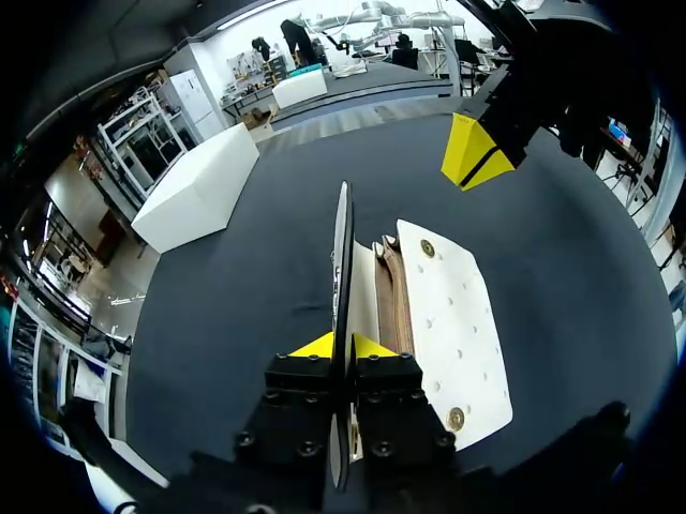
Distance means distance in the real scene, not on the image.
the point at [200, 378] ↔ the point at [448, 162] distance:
43 cm.
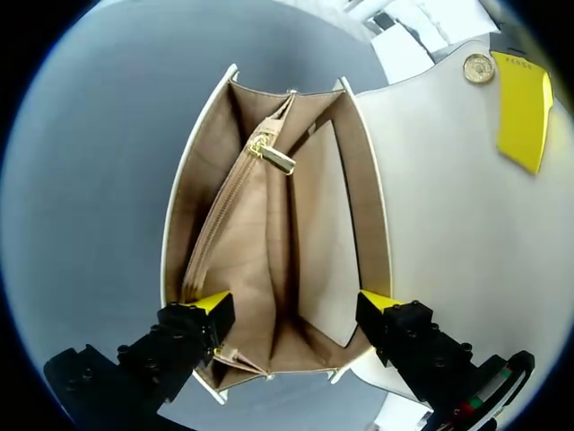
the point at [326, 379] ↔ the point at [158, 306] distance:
26 cm.
